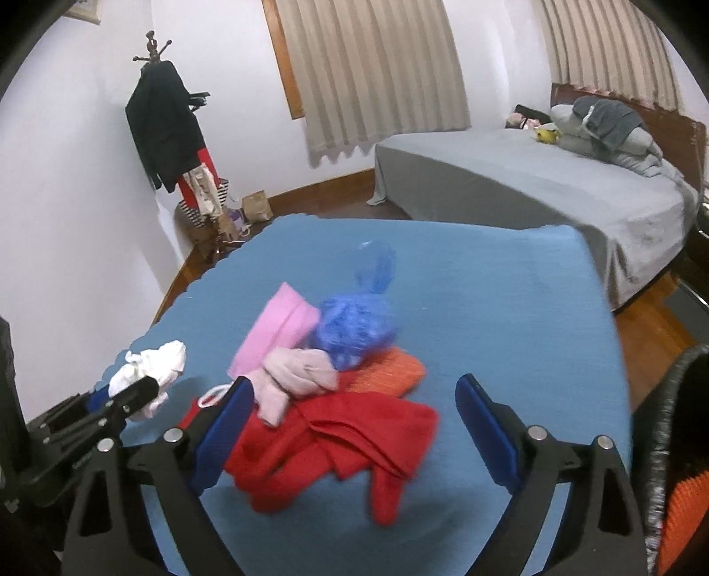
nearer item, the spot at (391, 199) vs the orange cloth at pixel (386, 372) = orange cloth at pixel (386, 372)
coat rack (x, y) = (169, 133)
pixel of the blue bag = (355, 332)
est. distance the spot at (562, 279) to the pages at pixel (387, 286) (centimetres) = Can't see any pages.
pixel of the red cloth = (337, 448)
